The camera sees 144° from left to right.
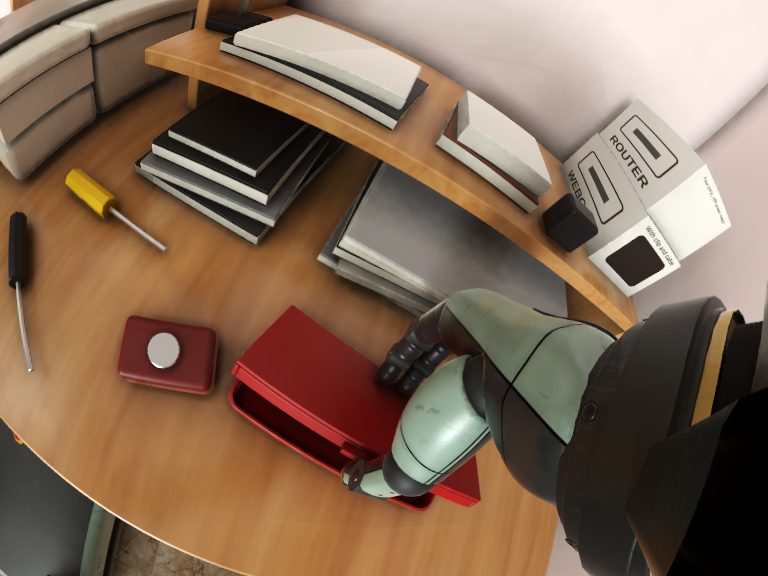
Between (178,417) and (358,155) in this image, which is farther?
(358,155)

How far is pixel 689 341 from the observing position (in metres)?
0.029

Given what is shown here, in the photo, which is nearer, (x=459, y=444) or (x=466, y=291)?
(x=459, y=444)

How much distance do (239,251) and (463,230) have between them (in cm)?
21.4

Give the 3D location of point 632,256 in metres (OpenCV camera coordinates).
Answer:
(0.264, -0.033, 0.248)

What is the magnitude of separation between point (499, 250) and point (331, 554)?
32.4 centimetres

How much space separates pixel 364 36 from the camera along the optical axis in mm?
314

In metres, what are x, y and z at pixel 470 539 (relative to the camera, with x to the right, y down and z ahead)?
(0.079, 0.230, 0.204)

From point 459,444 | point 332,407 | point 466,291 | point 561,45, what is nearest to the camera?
point 459,444

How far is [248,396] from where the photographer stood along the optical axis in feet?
0.630

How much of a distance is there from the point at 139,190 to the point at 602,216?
18.78 inches

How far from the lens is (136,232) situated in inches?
7.93

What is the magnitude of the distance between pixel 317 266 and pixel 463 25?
368 mm

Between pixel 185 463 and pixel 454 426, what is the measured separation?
0.188m

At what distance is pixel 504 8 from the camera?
25.2 cm

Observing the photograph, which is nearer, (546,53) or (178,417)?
(178,417)

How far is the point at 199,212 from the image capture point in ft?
0.780

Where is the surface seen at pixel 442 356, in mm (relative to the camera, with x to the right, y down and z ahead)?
(38, 44, 191)

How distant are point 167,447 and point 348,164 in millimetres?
342

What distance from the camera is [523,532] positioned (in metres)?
0.225

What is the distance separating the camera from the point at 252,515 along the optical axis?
0.155 meters

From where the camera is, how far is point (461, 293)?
0.423 ft

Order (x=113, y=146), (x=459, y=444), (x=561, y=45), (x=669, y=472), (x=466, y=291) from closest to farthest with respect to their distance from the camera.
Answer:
(x=669, y=472)
(x=459, y=444)
(x=466, y=291)
(x=113, y=146)
(x=561, y=45)
